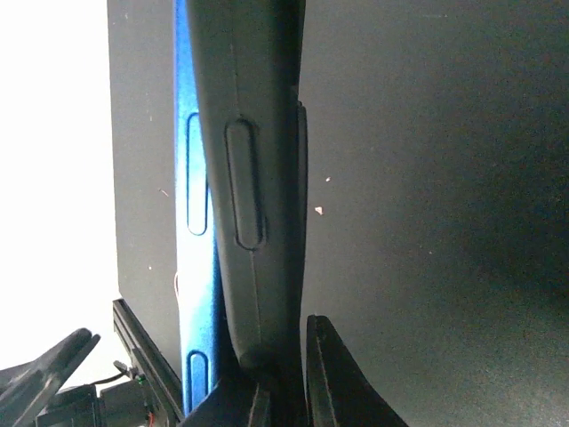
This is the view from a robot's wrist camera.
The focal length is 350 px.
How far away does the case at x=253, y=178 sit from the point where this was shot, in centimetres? 4.7 centimetres
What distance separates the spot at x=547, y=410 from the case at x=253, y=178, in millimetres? 124 millimetres
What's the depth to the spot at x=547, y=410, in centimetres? 10.7 centimetres
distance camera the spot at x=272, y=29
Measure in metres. 0.041 metres
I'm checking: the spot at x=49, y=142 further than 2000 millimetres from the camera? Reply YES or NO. NO
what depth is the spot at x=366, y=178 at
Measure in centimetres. 16.0 centimetres
